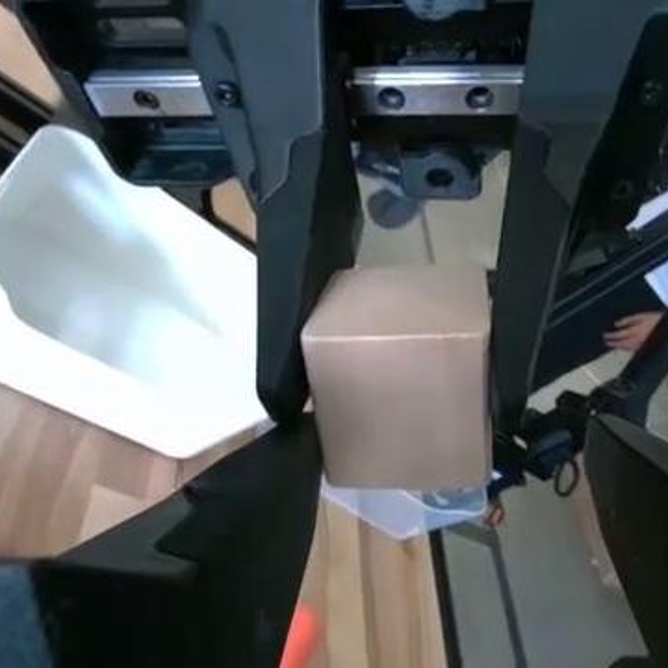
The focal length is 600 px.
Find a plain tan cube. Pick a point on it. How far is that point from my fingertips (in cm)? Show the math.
Where the fingertips would meet: pixel (466, 444), depth ~ 11.0 cm
Plain tan cube: pixel (396, 333), depth ~ 9.7 cm
Ahead = object depth - fingertip depth = 9.7 - 11.0 = -1.3 cm
Right of the fingertips ~ -1.2 cm
Down from the fingertips ~ -2.0 cm
Total distance = sqrt(ahead**2 + right**2 + down**2) = sqrt((-1.3)**2 + (-1.2)**2 + (-2.0)**2) = 2.7 cm
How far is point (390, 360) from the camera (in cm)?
9.9
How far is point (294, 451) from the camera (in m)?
0.088
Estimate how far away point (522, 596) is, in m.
2.186
